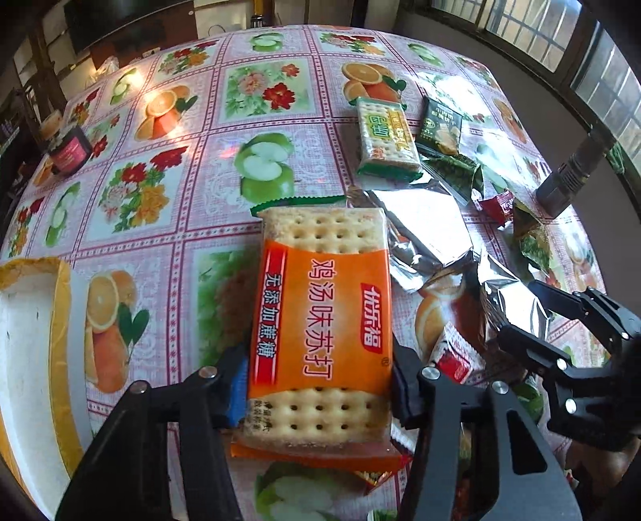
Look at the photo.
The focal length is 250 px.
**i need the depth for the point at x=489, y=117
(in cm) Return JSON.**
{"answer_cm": 23.2}

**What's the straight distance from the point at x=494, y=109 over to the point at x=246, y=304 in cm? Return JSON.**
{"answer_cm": 41.2}

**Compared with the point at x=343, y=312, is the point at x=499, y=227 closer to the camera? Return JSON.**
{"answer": false}

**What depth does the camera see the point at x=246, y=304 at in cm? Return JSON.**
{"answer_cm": 13.6}

